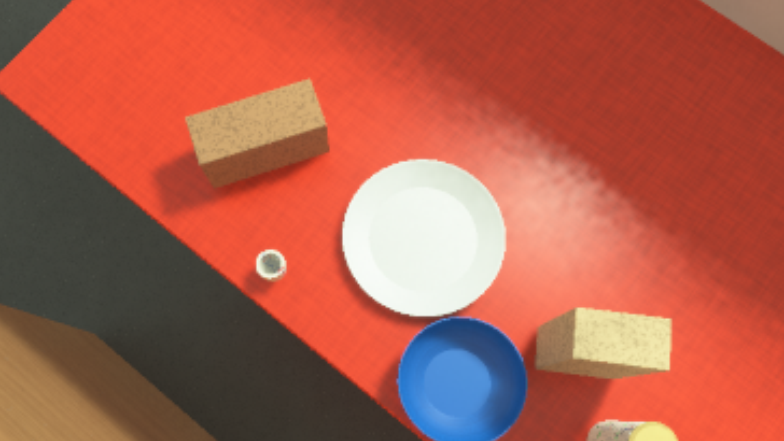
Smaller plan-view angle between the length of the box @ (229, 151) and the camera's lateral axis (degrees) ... 20
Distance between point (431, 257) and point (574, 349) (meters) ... 0.24
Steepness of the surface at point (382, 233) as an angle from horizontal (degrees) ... 0
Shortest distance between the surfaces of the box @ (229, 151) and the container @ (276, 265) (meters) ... 0.11
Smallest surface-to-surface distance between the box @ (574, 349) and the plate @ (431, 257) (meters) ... 0.08
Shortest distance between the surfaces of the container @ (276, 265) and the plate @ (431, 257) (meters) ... 0.08
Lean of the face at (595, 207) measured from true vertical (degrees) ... 90
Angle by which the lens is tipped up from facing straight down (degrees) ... 17
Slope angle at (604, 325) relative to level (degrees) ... 0
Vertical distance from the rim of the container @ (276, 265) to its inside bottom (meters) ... 0.03
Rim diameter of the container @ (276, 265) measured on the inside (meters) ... 0.03
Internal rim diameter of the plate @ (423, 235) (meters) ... 0.21
